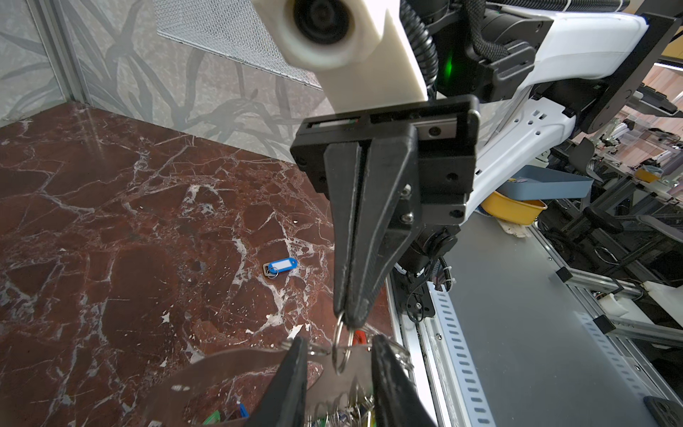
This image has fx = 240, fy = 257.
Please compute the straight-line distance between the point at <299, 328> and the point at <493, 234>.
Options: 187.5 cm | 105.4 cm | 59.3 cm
59.3 cm
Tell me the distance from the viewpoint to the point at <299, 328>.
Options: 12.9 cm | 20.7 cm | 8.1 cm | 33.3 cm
33.3 cm
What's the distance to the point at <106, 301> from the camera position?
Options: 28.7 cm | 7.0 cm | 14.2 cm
28.7 cm
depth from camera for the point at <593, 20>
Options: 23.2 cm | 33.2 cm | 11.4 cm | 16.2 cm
23.2 cm
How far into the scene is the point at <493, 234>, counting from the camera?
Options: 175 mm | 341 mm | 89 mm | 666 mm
666 mm
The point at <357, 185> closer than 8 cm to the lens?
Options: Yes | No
No
